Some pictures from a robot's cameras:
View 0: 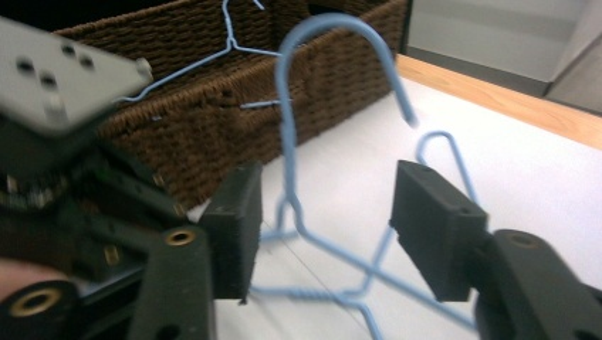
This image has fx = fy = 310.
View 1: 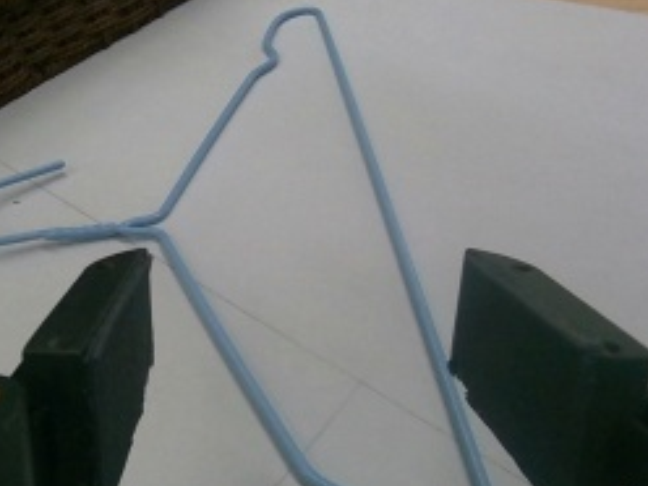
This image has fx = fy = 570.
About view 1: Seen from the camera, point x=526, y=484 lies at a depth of 0.17 m.
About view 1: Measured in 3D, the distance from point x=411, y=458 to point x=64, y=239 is 0.18 m.
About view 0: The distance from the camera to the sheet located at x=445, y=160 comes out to 0.32 m.
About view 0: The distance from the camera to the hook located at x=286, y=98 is 0.28 m.
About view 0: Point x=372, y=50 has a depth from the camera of 0.35 m.
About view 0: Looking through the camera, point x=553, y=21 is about 1.31 m away.
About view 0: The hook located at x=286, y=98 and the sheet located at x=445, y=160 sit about 0.17 m from each other.
